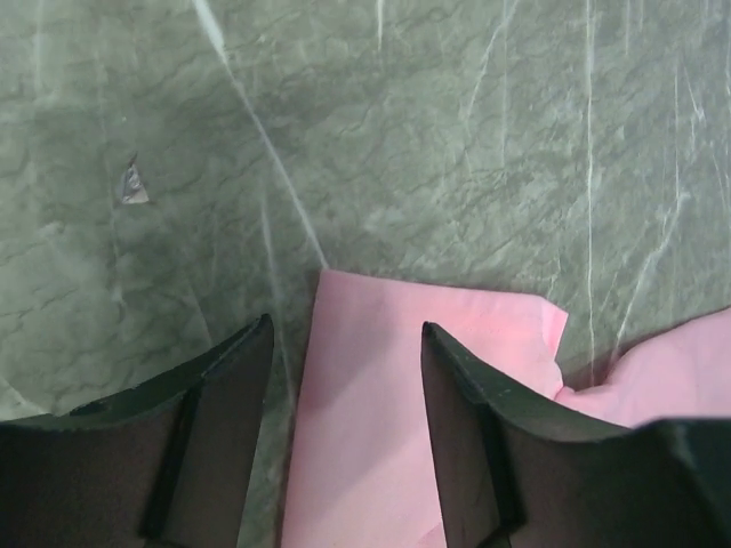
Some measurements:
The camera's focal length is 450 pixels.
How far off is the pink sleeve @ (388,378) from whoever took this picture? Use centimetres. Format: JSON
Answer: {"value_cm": 18.8}
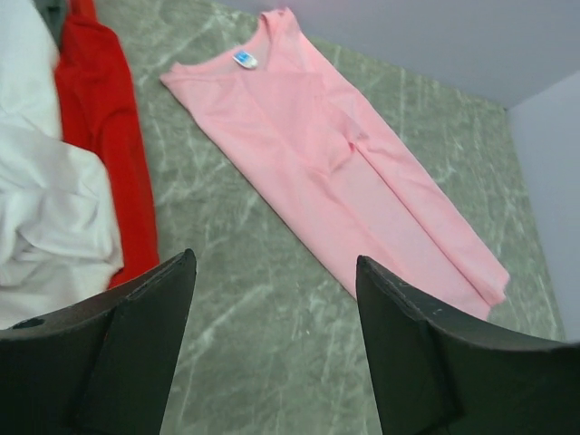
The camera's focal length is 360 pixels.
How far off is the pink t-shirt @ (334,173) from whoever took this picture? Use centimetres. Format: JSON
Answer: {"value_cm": 50.5}
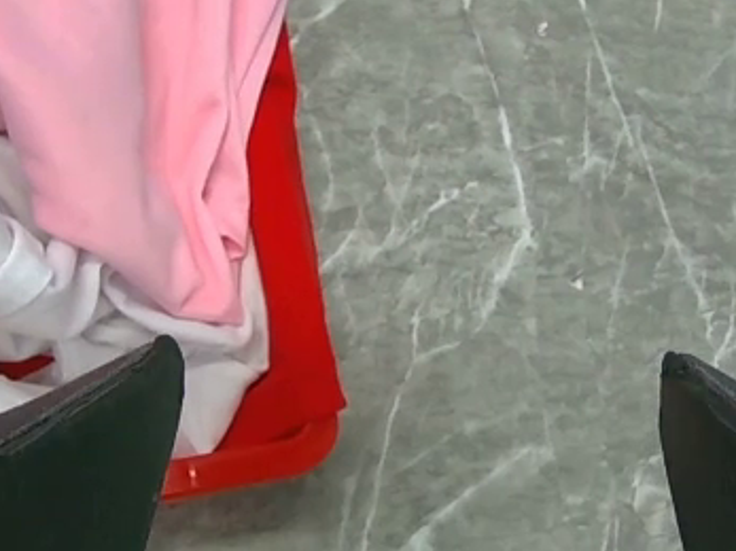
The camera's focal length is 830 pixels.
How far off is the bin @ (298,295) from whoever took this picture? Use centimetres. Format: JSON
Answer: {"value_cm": 34.7}
